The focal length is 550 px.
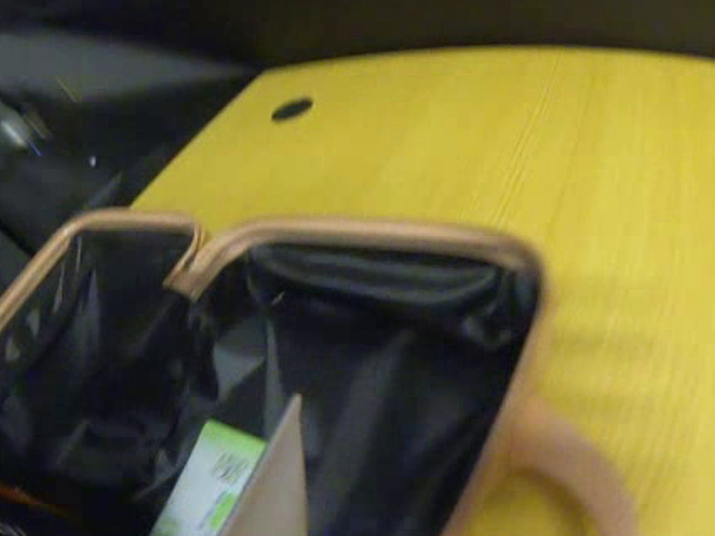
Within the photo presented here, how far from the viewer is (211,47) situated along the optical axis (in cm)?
66.2

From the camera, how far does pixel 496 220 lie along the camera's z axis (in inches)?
14.70

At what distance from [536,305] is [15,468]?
1.181 feet

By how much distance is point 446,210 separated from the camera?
401 millimetres

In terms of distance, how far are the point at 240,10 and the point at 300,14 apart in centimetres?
7.4

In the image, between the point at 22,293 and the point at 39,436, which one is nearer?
the point at 39,436

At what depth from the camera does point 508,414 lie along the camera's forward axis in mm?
187

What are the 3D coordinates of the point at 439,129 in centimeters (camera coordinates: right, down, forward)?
(8.1, -14.9, 48.7)

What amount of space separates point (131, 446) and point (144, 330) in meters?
0.084

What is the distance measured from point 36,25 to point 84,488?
0.723 meters

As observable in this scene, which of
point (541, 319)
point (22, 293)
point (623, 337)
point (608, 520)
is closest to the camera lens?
point (608, 520)

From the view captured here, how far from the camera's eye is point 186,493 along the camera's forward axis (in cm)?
26.2

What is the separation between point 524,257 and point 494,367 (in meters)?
0.070

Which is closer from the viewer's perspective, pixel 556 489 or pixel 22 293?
pixel 556 489

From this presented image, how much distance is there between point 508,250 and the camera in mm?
258

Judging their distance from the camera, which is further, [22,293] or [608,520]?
[22,293]

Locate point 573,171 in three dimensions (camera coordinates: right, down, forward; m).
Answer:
(0.166, -0.089, 0.380)

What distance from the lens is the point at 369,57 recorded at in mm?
655

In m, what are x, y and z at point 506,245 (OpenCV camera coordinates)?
(0.074, -0.015, 0.258)

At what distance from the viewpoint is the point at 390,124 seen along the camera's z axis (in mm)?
527

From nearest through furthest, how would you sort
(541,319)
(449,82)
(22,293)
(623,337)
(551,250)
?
(541,319) → (623,337) → (551,250) → (22,293) → (449,82)

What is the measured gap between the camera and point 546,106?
1.483ft

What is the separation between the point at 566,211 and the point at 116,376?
0.323 m
